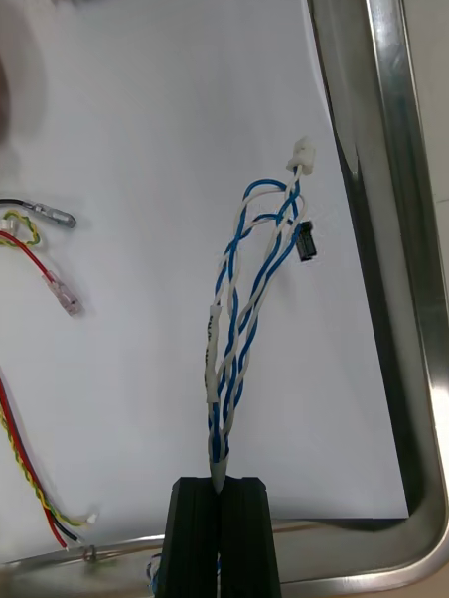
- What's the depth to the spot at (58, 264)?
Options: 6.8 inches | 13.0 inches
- 6.8 inches
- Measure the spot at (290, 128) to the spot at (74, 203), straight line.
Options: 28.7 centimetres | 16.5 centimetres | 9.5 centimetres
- 9.5 centimetres
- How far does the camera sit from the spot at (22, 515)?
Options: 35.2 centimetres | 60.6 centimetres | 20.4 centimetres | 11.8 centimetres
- 20.4 centimetres
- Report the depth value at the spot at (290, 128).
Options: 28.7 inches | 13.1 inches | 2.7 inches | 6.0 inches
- 6.0 inches
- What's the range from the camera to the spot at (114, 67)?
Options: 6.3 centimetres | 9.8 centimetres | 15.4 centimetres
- 15.4 centimetres
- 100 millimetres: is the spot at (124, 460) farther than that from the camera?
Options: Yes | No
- Yes
